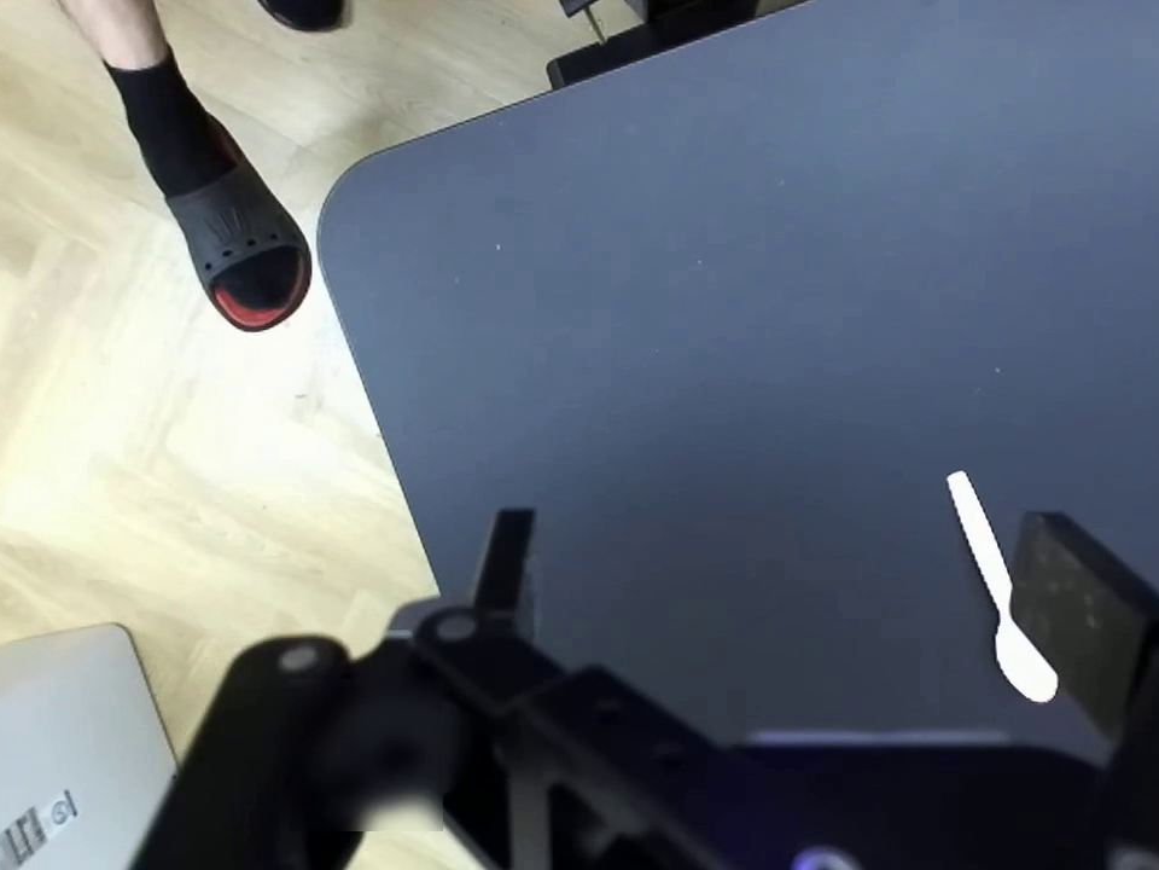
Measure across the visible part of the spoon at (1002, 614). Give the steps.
Physical size ≈ 14.5 cm
Edges: (949, 492), (1042, 703)
Size in pixels = √((1042 − 949)² + (703 − 492)²) = 231 px
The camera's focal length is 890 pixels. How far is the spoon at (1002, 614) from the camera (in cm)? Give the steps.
Depth = focal length × physical size / size in pixels = 890 × 14.5 / 231 = 55.9 cm
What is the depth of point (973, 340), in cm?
49.9
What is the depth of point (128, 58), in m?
0.778
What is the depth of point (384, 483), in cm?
134.1
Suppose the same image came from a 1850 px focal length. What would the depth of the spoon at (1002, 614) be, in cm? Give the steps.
Depth = focal length × physical size / size in pixels = 1850 × 14.5 / 231 = 116.1 cm
